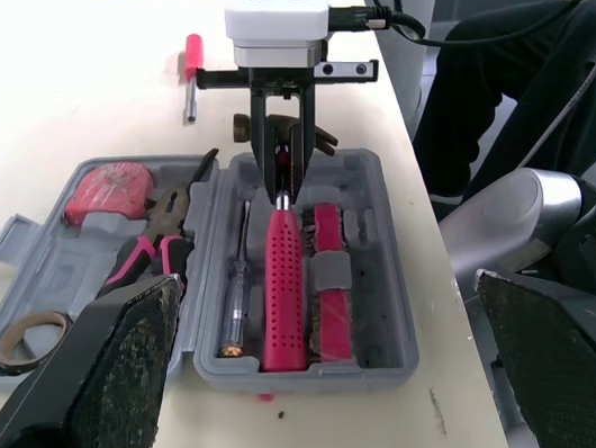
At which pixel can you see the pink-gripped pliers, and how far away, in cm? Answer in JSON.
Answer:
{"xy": [152, 236], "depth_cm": 30.5}

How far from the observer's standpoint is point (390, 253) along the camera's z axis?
10.90 inches

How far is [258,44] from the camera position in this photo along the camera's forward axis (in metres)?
0.193

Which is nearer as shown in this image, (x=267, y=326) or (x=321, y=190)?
(x=267, y=326)

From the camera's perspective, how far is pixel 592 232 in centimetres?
36.1

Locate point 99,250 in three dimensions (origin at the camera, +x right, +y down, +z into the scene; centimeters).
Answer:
(-14.2, 1.9, 31.1)

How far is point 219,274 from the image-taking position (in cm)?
27.6

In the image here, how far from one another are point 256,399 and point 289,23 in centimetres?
18.8

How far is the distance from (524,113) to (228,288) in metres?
0.714

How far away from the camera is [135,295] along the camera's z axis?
7.6cm

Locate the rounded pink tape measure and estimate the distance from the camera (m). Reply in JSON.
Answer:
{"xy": [102, 191], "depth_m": 0.338}

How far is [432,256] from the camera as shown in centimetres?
30.0

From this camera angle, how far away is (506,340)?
0.092m

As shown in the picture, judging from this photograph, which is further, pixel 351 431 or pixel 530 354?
pixel 351 431

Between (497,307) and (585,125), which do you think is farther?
(585,125)

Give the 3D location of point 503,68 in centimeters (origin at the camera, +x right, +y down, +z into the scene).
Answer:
(42.6, -32.3, 93.3)

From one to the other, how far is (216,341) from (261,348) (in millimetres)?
26

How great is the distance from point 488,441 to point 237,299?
0.156m

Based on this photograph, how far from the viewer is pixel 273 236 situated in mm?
281
